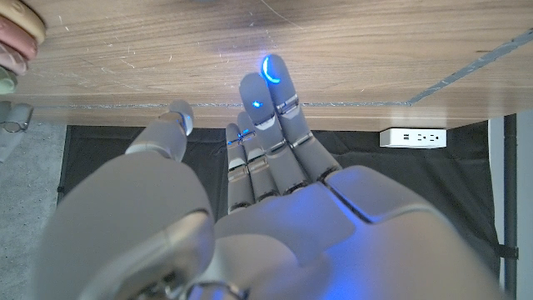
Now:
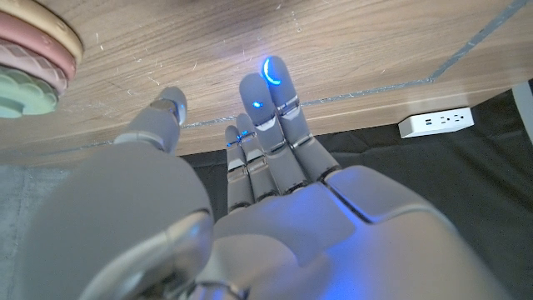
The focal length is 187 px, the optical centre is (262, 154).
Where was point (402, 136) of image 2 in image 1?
[381, 145]
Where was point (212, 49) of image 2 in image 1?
[187, 48]
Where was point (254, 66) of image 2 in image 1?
[232, 67]
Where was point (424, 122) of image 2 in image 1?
[402, 137]
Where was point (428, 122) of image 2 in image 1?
[406, 136]
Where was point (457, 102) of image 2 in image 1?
[436, 123]
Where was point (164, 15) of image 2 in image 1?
[131, 12]
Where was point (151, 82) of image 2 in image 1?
[126, 65]
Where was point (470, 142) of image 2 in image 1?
[439, 162]
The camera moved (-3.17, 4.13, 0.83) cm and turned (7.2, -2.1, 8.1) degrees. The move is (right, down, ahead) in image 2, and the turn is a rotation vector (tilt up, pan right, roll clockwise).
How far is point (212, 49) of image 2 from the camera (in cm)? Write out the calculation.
Same point in image 1: (187, 48)
Lens distortion: small, but non-square pixels can throw off triangulation
Depth ≈ 21.6 cm
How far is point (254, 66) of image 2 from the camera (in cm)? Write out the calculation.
Same point in image 1: (232, 67)
Lens distortion: small, but non-square pixels can throw off triangulation
Depth ≈ 25.2 cm
